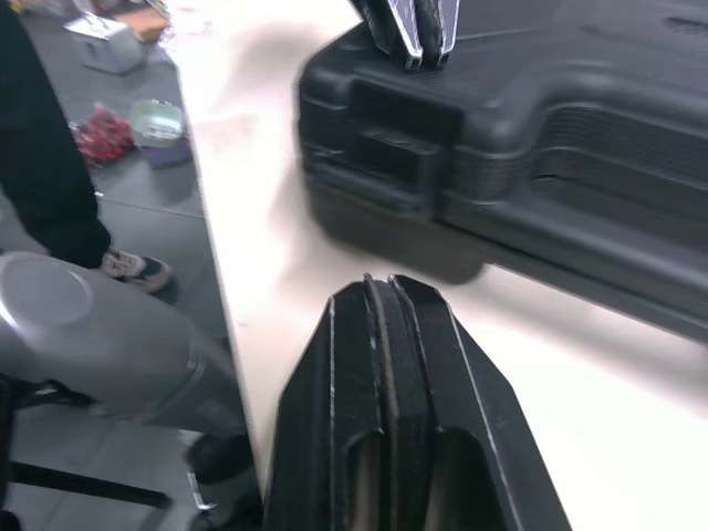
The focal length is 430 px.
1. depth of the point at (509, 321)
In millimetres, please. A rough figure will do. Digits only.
132
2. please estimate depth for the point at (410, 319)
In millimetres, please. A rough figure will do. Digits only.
72
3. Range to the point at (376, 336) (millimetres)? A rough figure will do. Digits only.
68
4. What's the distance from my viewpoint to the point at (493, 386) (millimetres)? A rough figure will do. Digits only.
63
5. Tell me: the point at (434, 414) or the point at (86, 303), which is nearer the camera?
point at (434, 414)
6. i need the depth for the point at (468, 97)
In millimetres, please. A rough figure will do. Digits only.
105
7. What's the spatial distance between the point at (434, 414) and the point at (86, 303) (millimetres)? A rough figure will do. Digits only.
290
